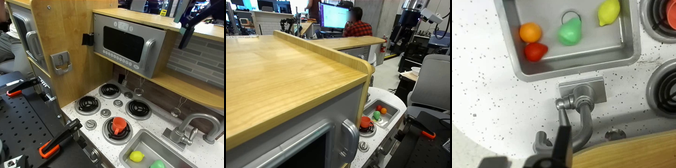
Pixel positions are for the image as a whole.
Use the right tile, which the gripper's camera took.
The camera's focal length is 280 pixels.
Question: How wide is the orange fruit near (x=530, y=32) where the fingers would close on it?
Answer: 44 mm.

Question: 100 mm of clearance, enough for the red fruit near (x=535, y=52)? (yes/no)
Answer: Yes.

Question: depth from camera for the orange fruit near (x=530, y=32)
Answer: 539 mm.

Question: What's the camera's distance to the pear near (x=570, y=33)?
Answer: 535 mm.

